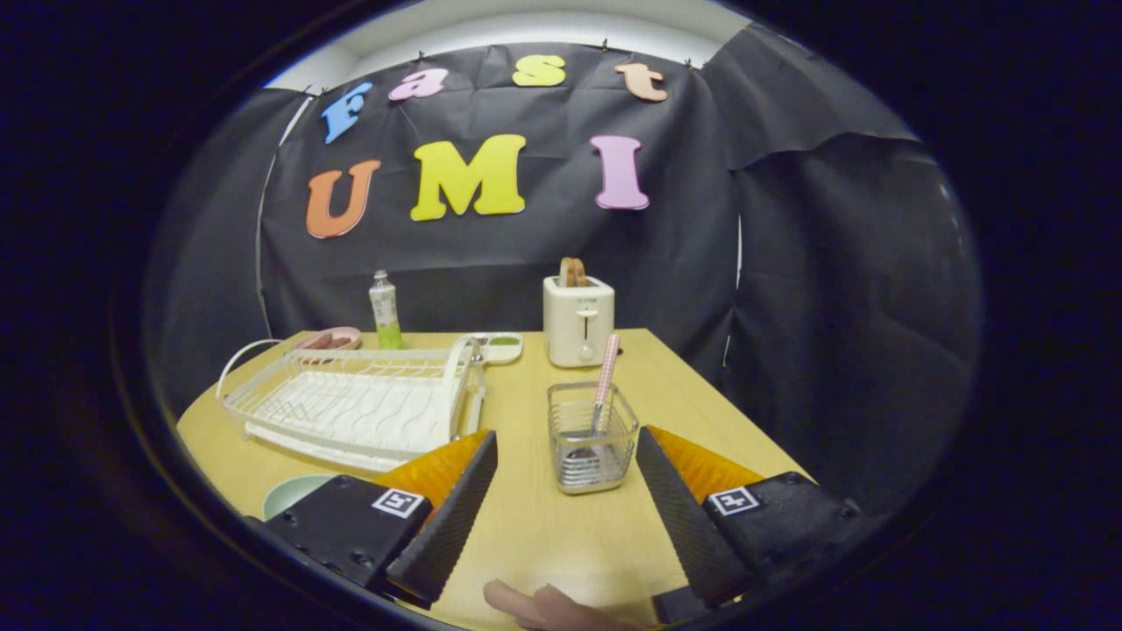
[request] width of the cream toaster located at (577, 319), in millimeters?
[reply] around 131 millimeters
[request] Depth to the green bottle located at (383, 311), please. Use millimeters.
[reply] around 525 millimeters
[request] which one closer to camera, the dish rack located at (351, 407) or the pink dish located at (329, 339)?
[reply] the dish rack
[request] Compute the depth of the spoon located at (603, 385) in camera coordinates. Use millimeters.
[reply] around 281 millimeters
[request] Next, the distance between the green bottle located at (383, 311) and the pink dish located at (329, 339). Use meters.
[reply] around 0.285 meters
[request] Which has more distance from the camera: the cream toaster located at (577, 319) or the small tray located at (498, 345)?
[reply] the small tray
